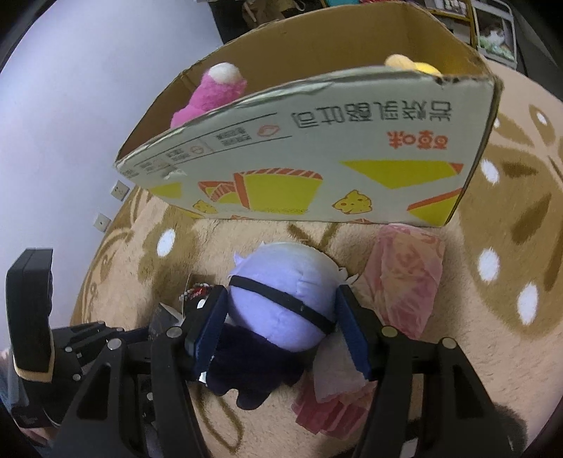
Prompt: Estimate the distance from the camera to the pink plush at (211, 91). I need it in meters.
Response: About 0.100m from the camera.

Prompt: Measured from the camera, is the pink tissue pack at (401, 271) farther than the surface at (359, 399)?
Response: yes

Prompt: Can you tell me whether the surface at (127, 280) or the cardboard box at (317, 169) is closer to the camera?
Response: Pretty sure it's the cardboard box at (317, 169).

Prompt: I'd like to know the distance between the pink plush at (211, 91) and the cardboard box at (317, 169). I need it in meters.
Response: Around 0.076m.

